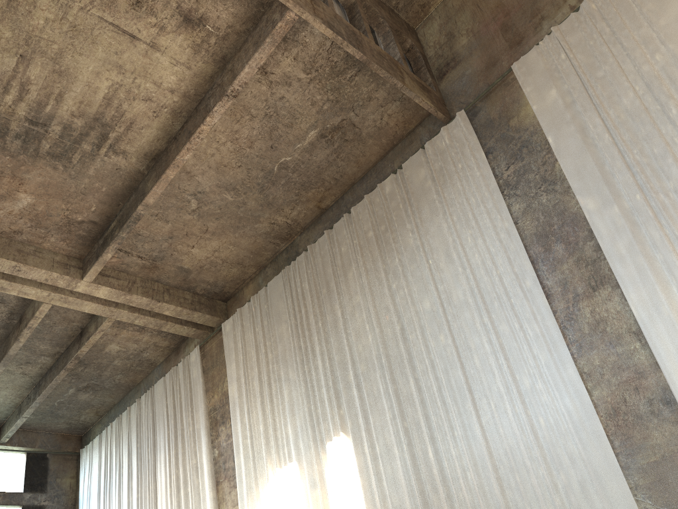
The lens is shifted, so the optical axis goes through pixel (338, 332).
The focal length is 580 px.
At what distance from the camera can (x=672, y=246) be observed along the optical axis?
695 centimetres

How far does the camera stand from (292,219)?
498 inches

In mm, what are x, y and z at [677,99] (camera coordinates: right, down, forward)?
(4284, -2959, 7360)

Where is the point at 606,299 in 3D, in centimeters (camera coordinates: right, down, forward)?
(350, -44, 760)

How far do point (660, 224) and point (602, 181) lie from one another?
1.07m

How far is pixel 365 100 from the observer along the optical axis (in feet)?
33.9

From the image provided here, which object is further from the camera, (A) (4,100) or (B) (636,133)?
(A) (4,100)

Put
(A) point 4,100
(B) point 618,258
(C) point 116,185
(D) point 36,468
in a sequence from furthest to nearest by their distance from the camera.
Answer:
1. (D) point 36,468
2. (C) point 116,185
3. (A) point 4,100
4. (B) point 618,258

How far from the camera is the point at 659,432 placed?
22.3 feet

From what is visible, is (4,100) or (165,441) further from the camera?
(165,441)

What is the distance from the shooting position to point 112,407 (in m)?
18.8

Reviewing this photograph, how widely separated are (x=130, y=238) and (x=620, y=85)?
938cm

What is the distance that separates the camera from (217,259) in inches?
526

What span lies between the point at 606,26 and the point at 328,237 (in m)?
5.97

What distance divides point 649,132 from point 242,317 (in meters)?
9.23

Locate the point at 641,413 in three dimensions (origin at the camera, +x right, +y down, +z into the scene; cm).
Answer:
(363, 97, 698)

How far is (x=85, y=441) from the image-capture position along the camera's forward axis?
784 inches

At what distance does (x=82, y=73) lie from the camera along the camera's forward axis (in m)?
8.95

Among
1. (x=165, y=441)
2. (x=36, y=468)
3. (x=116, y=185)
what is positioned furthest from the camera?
(x=36, y=468)

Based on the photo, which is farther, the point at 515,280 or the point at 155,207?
the point at 155,207

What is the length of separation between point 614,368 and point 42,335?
13182 mm

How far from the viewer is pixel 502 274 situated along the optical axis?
8.73m

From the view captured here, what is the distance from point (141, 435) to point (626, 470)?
13.2 m
